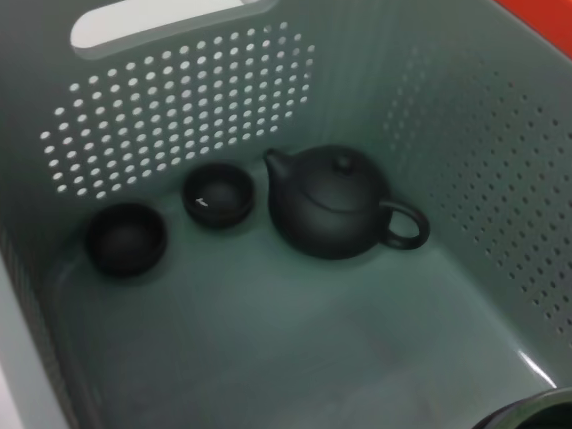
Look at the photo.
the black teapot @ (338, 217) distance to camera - 35.6 cm
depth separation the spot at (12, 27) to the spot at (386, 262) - 14.5 cm
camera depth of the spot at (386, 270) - 38.6 cm
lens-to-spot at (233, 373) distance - 33.6 cm
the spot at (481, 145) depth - 33.2 cm
